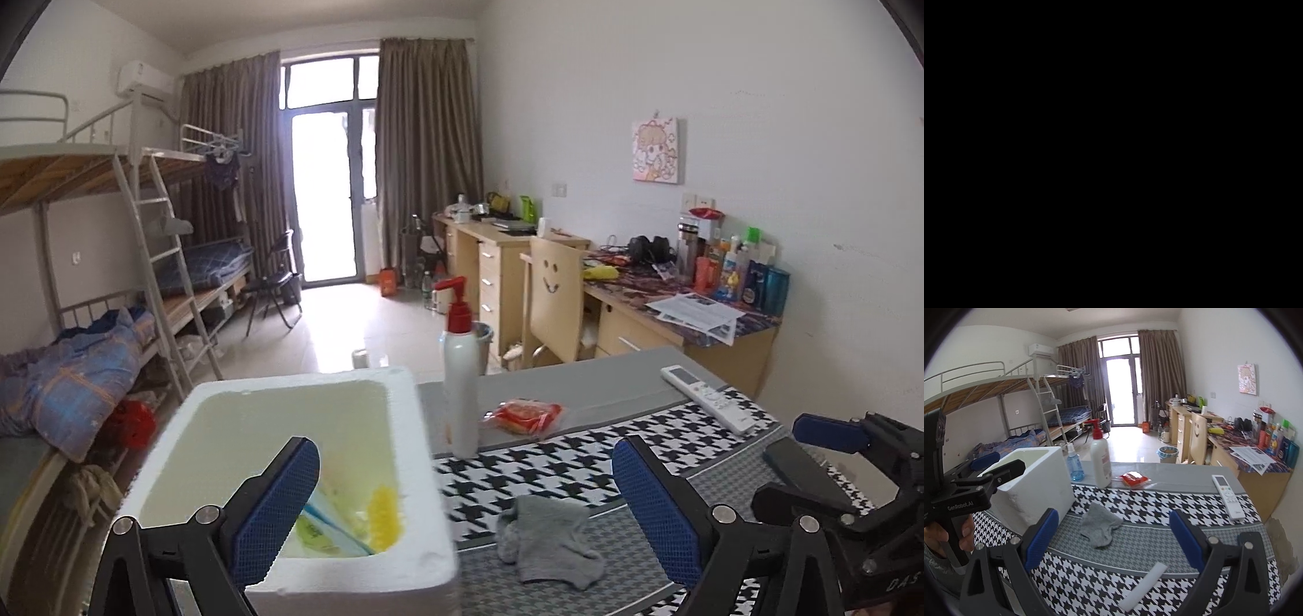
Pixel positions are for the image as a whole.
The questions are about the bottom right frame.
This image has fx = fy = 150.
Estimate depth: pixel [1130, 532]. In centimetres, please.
29.1 centimetres

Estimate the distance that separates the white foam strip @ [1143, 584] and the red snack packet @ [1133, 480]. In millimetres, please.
283 millimetres

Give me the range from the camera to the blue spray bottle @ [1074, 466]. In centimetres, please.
46.5 centimetres

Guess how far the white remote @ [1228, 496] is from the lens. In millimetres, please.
300 millimetres

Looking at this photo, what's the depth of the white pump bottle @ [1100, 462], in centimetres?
39.1 centimetres

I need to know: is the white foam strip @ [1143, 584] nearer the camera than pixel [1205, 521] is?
Yes

